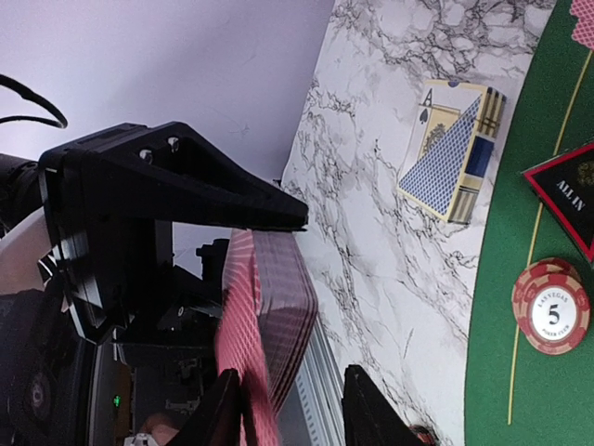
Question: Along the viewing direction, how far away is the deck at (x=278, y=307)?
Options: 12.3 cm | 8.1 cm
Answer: 8.1 cm

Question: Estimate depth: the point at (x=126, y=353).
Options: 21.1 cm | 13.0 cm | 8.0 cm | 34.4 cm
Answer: 13.0 cm

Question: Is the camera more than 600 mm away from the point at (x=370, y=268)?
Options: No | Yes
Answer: No

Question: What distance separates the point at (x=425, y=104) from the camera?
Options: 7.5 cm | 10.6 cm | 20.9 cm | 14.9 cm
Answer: 20.9 cm

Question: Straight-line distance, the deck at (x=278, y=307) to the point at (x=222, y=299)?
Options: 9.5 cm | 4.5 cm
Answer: 9.5 cm

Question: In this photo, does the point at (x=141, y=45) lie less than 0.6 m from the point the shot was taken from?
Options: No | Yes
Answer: Yes

